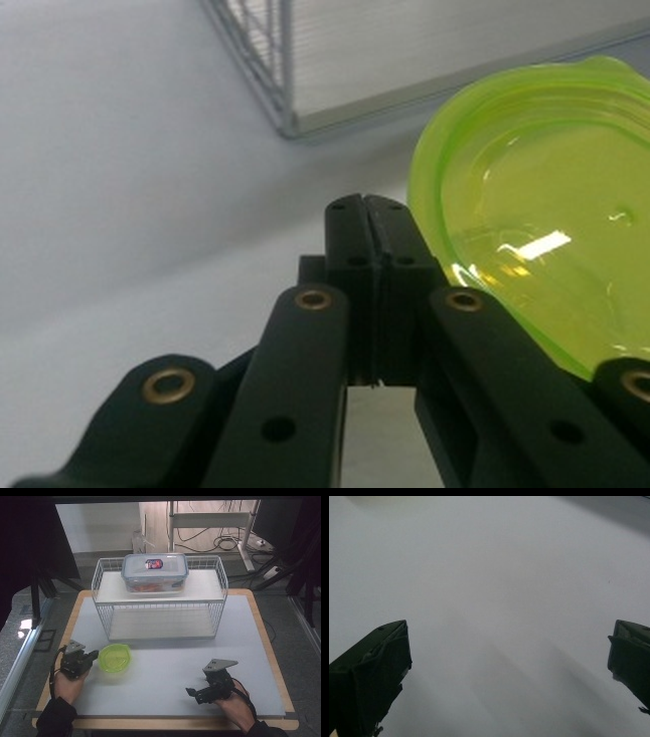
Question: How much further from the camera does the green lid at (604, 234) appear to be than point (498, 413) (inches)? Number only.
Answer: 4.8

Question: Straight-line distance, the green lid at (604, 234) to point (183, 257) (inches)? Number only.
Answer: 6.5

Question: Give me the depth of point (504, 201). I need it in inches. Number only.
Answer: 7.1

